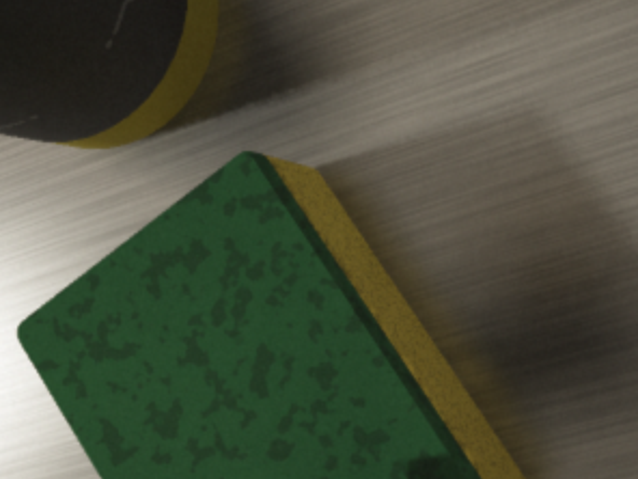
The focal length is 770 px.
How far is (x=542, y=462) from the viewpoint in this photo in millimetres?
157

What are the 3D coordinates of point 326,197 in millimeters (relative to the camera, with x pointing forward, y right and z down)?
(160, 2, -9)

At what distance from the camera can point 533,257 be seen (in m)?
0.16

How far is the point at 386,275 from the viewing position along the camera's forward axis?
163 millimetres

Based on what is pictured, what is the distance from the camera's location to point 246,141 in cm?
17.6

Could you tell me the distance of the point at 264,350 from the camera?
13.5 centimetres

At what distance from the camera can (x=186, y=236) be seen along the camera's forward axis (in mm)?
139

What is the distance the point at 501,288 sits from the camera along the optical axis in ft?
0.52

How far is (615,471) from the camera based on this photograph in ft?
0.50

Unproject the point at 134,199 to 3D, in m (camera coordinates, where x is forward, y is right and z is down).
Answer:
(0.184, -0.043, -0.009)

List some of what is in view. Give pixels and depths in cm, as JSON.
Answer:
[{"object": "sponge", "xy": [272, 391], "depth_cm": 13.5}]
